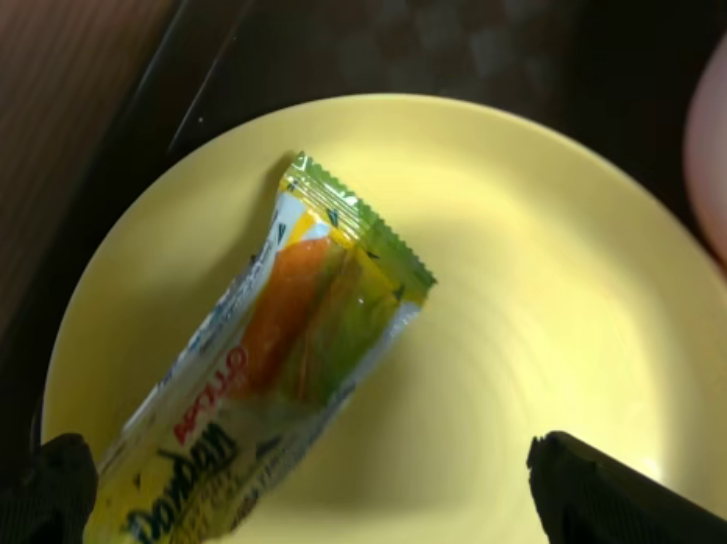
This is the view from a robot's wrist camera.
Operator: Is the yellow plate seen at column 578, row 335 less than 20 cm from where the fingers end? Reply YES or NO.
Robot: YES
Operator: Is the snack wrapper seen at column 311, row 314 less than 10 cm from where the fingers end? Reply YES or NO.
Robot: YES
